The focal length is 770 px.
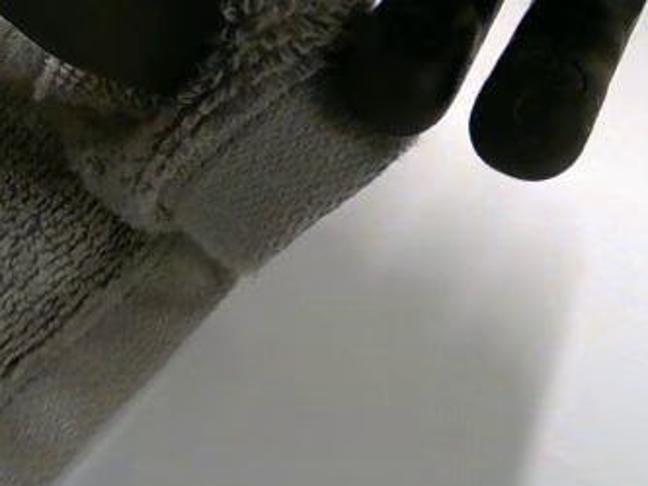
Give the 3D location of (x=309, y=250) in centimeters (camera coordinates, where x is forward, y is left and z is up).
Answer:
(19.0, 0.4, -0.2)

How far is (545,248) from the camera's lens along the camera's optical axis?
0.719ft

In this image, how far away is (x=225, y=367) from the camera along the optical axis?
157 millimetres

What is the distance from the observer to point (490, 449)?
0.163 m

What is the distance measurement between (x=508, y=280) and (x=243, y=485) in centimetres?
9.5

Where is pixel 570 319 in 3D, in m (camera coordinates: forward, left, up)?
(0.200, -0.062, -0.019)

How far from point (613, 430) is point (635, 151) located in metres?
0.141

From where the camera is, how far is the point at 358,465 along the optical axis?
151 millimetres

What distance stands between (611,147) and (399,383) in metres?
0.157

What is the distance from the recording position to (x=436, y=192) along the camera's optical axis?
222 mm

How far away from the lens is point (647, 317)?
0.210 meters

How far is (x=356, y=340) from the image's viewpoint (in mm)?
173

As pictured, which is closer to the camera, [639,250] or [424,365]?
[424,365]

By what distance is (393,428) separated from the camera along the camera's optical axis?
6.30 inches

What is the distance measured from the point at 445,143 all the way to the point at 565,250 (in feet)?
0.162

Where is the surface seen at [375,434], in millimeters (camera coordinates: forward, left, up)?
(157, -10, -38)

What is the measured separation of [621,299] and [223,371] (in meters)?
0.115

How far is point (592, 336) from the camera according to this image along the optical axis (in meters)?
0.198

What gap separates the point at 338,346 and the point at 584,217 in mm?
105

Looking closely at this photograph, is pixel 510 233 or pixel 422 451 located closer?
pixel 422 451
